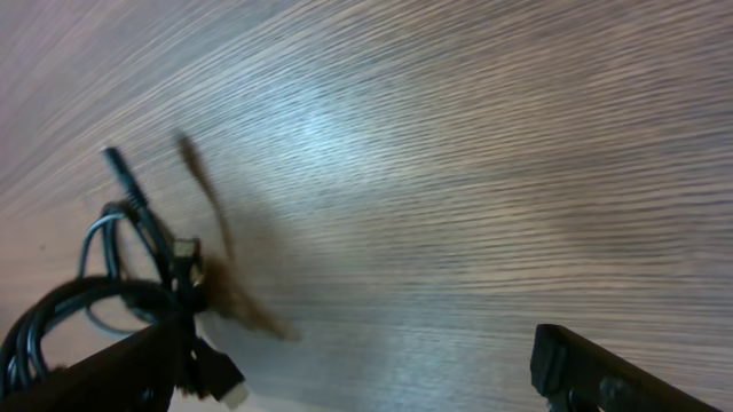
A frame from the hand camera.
Roughly how far is the point at (273, 180) from the point at (709, 359) in the actual scene in millimeters? A rough figure will do.
206
How far back from the lens is the point at (196, 203) in millimeters? A rough figure will do.
248
Which one's nearer, the point at (273, 180) or the point at (709, 359)?
point at (709, 359)
